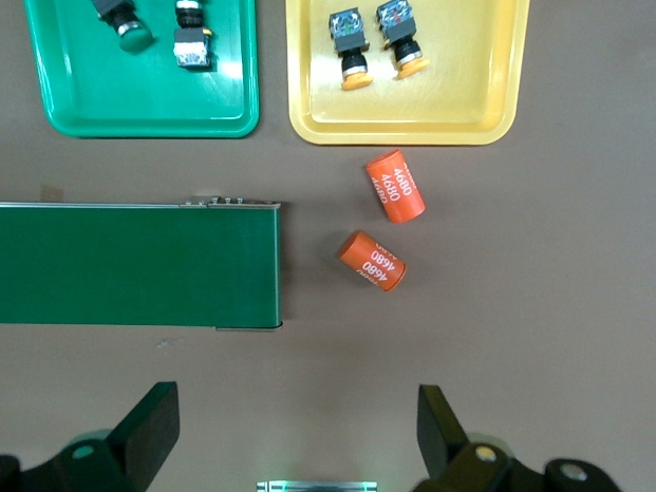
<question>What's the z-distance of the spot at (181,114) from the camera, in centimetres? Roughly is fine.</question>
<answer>It's about 50 cm away.</answer>
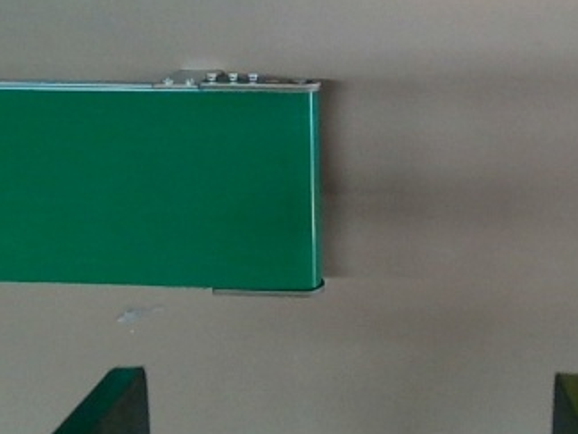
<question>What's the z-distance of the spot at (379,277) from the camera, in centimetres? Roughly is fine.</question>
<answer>It's about 59 cm away.</answer>
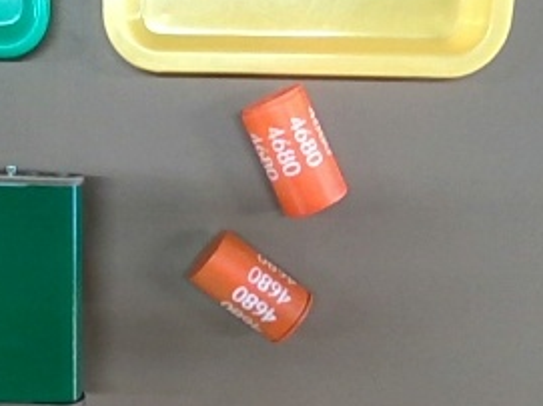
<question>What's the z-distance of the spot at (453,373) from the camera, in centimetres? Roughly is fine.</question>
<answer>It's about 61 cm away.</answer>
